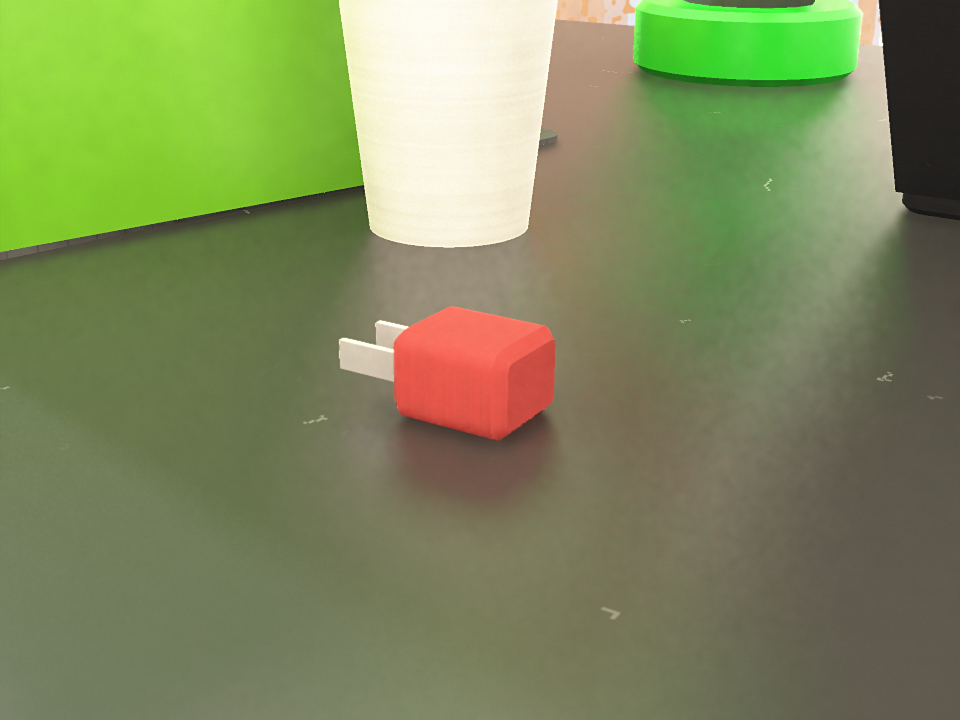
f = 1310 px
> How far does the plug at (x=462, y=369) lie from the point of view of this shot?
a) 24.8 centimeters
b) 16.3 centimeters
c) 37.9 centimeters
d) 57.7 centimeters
a
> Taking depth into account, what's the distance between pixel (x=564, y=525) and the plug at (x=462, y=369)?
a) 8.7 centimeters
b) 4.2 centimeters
b
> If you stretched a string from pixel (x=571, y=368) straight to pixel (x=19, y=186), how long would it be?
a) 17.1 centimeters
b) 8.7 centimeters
a
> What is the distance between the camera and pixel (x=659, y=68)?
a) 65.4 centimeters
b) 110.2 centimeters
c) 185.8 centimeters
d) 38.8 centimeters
a
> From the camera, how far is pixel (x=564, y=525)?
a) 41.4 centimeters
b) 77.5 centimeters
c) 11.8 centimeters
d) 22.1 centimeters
d
